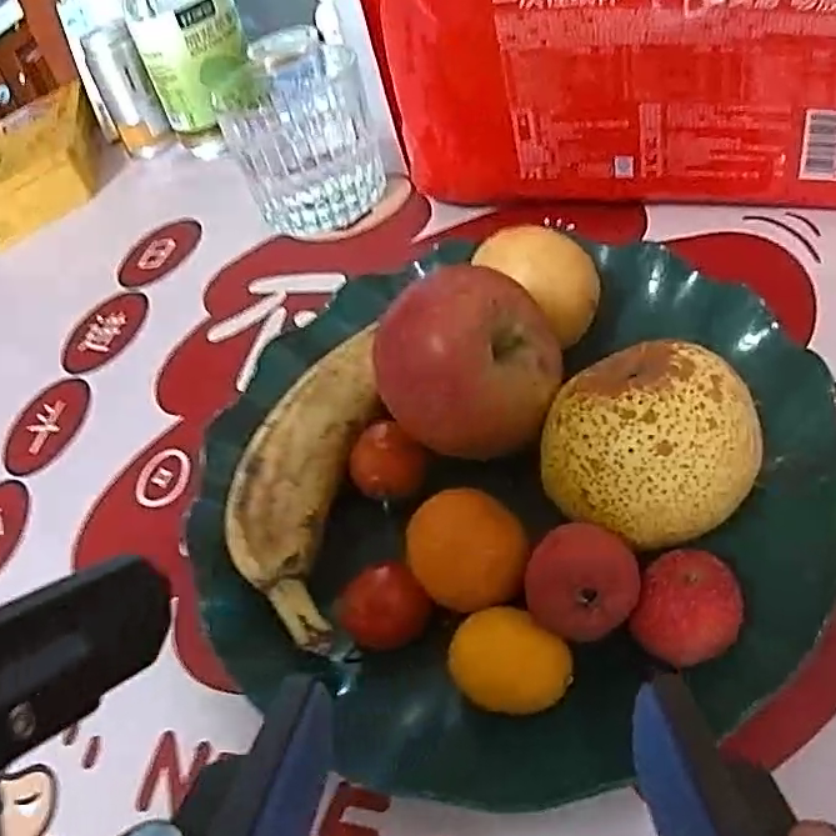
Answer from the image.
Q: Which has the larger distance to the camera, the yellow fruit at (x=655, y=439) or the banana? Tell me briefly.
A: The banana is more distant.
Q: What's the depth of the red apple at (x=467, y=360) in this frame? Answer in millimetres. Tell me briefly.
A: It's about 230 millimeters away.
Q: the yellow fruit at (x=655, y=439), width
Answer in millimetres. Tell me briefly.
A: Somewhere near 65 millimeters.
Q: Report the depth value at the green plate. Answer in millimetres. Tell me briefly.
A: That's 216 millimeters.
